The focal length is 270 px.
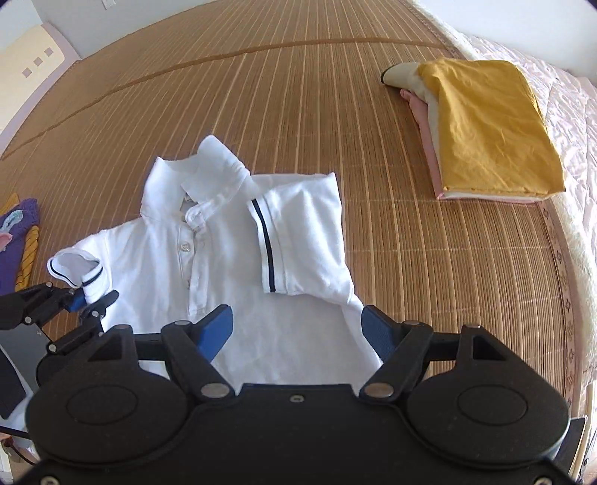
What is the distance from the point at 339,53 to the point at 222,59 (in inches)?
8.98

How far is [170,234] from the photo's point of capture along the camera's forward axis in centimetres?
26.2

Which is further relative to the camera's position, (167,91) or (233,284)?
(167,91)

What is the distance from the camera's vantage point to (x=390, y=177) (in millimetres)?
271

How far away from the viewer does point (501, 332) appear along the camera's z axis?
19.5 centimetres

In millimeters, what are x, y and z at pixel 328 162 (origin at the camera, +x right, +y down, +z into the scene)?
(32, -91, 289)

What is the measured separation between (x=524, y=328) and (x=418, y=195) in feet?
0.564

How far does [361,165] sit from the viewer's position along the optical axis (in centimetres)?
28.2

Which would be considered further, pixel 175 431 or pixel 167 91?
pixel 167 91

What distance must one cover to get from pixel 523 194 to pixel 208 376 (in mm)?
316

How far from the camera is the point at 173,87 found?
0.430 metres

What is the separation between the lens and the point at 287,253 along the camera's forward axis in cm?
22.8

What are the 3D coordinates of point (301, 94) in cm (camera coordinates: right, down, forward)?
(0.4, -21.4, 34.9)

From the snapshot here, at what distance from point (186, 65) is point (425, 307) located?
2.013 feet

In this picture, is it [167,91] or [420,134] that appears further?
[167,91]

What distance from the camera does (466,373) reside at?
5.7 centimetres

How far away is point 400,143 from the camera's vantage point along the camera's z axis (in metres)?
0.288
